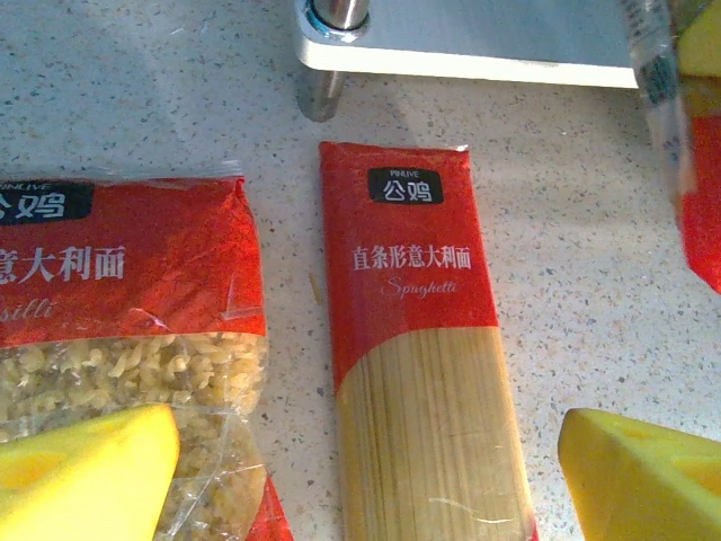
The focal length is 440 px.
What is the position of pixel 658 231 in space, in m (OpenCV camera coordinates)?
(0.205, -0.026, 0.298)

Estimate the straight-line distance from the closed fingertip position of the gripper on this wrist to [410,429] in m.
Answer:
0.104

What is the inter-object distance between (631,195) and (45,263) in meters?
0.338

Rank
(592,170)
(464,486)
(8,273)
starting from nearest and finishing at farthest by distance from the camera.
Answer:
(8,273), (464,486), (592,170)

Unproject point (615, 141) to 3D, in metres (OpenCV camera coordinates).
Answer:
(0.186, -0.094, 0.317)

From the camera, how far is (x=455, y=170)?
0.238 meters

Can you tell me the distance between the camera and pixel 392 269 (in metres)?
0.209

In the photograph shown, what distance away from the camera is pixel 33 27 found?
23.3cm

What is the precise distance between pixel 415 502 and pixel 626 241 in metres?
0.220

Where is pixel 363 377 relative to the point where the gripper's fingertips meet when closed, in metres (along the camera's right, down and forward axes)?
(0.000, 0.013, 0.102)

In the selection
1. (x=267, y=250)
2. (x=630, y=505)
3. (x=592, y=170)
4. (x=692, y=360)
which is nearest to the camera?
(x=630, y=505)

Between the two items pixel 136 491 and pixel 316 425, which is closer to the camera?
pixel 136 491

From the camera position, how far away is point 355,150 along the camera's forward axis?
0.230m

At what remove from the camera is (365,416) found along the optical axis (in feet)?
0.626

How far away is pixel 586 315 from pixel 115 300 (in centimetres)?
24.7

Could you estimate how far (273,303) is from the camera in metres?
0.217

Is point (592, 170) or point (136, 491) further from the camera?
point (592, 170)

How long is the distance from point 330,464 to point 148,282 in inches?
4.47

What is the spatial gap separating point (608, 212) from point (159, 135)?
0.927 feet

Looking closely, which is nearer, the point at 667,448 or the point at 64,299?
the point at 667,448

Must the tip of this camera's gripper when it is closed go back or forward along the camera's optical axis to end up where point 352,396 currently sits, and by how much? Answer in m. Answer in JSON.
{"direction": "forward", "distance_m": 0.102}

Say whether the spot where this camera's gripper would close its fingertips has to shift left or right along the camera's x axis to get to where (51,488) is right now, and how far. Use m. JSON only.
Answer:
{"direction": "left", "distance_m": 0.044}

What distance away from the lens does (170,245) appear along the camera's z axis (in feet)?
0.554

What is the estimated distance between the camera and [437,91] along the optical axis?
28.9cm

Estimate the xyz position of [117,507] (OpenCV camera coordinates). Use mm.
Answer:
(-41, 40, 74)

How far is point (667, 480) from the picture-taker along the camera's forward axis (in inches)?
2.42

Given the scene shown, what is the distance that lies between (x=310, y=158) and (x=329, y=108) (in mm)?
31
